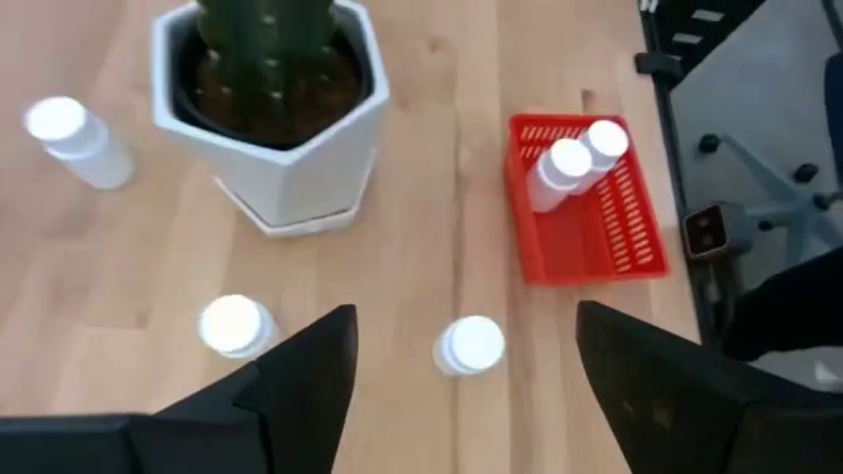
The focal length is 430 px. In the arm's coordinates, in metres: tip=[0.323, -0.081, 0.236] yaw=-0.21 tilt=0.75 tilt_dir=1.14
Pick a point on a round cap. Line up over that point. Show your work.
Round cap: pixel (478, 344)
Going straight down, the gripper lands at: (377, 381)
Error right in the picture ≈ 0.059 m
Error up in the picture ≈ 0.019 m
Picture right, in the arm's axes = (cos(yaw), sin(yaw)) = (cos(-0.21), sin(-0.21)) = (0.978, -0.208)
Picture up, in the arm's axes = (-sin(yaw), cos(yaw)) = (0.208, 0.978)
Move = error right × picture right + error up × picture up = 0.059 × (0.978, -0.208) + 0.019 × (0.208, 0.978) = (0.062, 0.006) m
Target = tip + move = (0.323, -0.081) + (0.062, 0.006) = (0.385, -0.075) m
Distance to move = √(0.062² + 0.006²) = 0.062 m
Lined up already (within 0.02 m)? 0.062 ≥ 0.02, so no
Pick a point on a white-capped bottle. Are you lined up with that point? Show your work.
White-capped bottle: pixel (74, 136)
Going straight down, the gripper lands at: (377, 381)
Error right in the picture ≈ -0.221 m
Error up in the picture ≈ 0.153 m
Picture right, in the arm's axes = (cos(yaw), sin(yaw)) = (cos(-0.21), sin(-0.21)) = (0.978, -0.208)
Picture up, in the arm's axes = (-sin(yaw), cos(yaw)) = (0.208, 0.978)
Move = error right × picture right + error up × picture up = -0.221 × (0.978, -0.208) + 0.153 × (0.208, 0.978) = (-0.184, 0.196) m
Target = tip + move = (0.323, -0.081) + (-0.184, 0.196) = (0.139, 0.115) m
Distance to move = √((-0.184)² + 0.196²) = 0.269 m
Lined up (within 0.02 m)? 0.269 ≥ 0.02, so no
